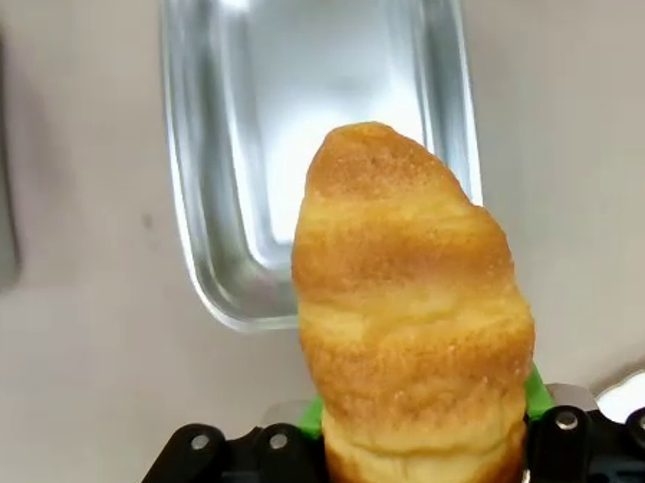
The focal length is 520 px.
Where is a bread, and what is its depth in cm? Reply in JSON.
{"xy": [417, 325], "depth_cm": 10.0}
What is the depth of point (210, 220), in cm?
23.4
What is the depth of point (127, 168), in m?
0.260
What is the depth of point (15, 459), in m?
0.279
